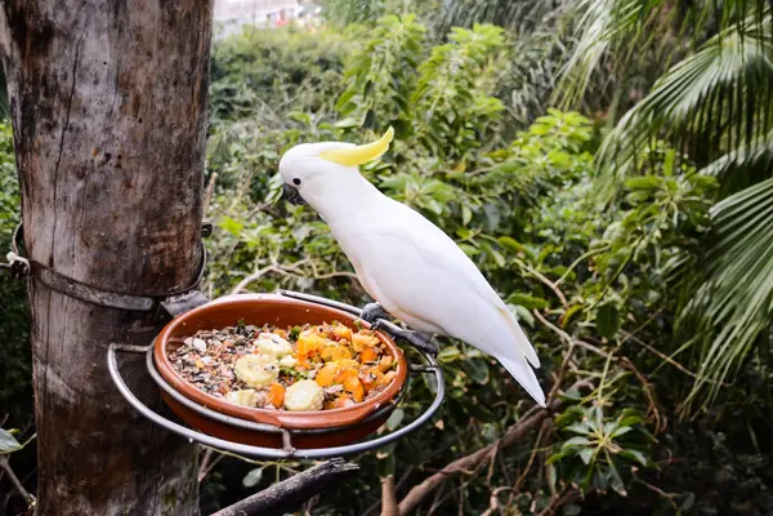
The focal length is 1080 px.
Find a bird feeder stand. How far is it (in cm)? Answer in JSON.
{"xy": [267, 427], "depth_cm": 110.2}
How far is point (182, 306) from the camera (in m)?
1.26
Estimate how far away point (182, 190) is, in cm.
122.4
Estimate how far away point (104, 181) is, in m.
1.17
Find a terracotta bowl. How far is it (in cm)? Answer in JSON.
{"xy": [293, 421], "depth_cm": 111.2}
